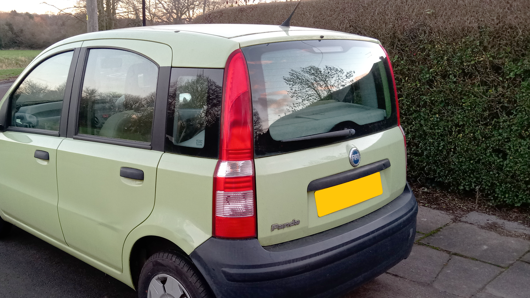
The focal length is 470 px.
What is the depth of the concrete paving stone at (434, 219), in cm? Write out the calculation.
Endpoints: (417, 217), (453, 217)
Physical size ≈ 35.8 cm
Apparent size = 453 − 417 = 36 px
Depth = focal length × physical size ÷ apparent size = 470 × 35.8 ÷ 36 = 467.4 cm
